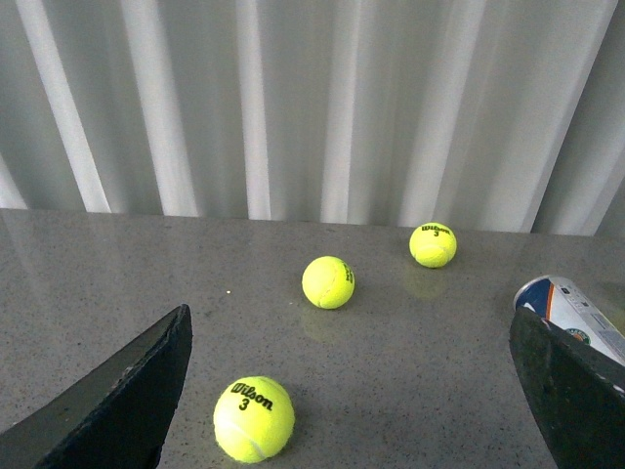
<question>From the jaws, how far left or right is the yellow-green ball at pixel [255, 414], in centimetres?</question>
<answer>left: 5.4 cm</answer>
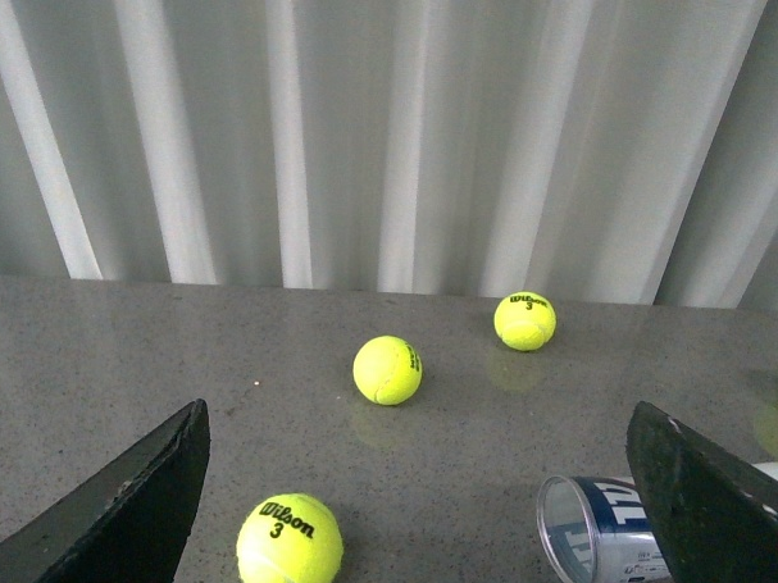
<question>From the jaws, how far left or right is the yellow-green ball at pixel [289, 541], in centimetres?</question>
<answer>left: 5.6 cm</answer>
